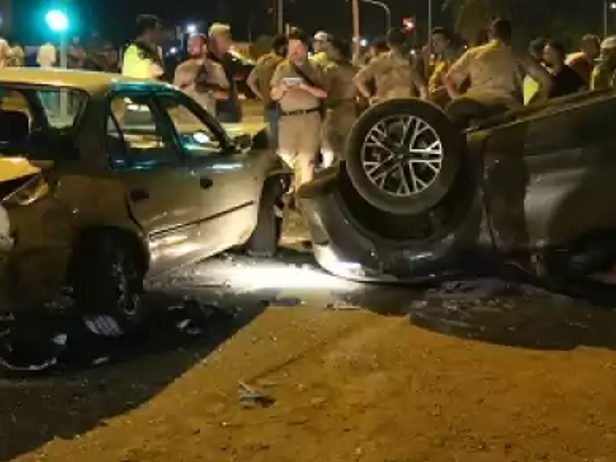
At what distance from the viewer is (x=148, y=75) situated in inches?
472

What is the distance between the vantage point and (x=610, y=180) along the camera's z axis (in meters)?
7.45

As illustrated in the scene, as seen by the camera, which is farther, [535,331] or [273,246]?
[273,246]

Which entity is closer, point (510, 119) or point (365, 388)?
point (365, 388)

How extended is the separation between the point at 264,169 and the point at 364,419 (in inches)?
146

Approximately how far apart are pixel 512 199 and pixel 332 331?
132 cm

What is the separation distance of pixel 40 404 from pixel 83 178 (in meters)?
1.26

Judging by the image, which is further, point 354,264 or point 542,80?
point 542,80

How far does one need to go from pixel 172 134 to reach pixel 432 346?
218 cm

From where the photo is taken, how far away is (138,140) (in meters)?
8.23

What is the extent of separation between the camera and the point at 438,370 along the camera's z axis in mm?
6827

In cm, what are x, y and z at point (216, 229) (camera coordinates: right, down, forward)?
(-60, -1, 858)

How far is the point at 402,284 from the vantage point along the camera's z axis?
8.88 m

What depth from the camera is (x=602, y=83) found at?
45.0 ft

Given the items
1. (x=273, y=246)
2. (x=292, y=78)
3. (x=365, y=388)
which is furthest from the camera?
(x=292, y=78)

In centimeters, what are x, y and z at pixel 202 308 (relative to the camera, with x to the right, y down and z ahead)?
(-64, 47, 800)

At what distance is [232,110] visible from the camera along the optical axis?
13.1 meters

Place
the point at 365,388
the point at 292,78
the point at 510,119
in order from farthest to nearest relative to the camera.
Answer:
the point at 292,78, the point at 510,119, the point at 365,388

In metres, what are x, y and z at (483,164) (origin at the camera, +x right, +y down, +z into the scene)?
(1.05, -0.40, 7.78)

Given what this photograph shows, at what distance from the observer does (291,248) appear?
10.5 metres

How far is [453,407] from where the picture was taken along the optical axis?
6.17 m

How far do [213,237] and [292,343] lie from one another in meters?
1.39

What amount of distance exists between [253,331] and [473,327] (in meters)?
1.30
